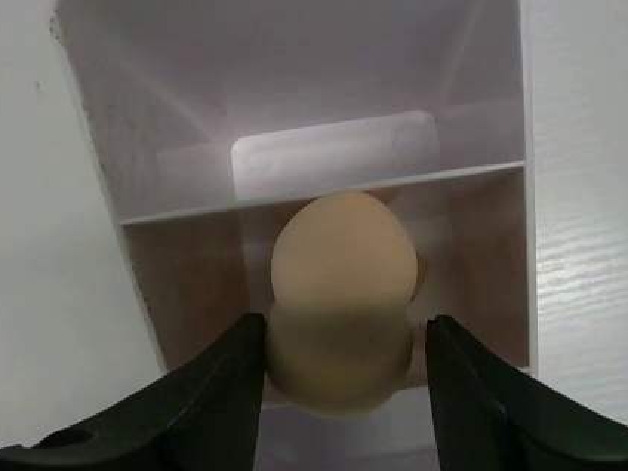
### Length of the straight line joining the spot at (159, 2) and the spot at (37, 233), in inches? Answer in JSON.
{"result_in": 6.3}

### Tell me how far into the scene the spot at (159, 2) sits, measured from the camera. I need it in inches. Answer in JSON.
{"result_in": 5.1}

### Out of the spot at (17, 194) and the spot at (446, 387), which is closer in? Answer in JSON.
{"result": "spot at (446, 387)"}

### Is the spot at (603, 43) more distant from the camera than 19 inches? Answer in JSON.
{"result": false}

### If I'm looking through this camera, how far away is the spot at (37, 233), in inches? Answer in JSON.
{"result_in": 10.1}

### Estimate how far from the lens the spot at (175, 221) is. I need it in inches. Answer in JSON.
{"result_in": 5.5}

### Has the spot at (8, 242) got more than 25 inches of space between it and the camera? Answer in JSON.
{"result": false}

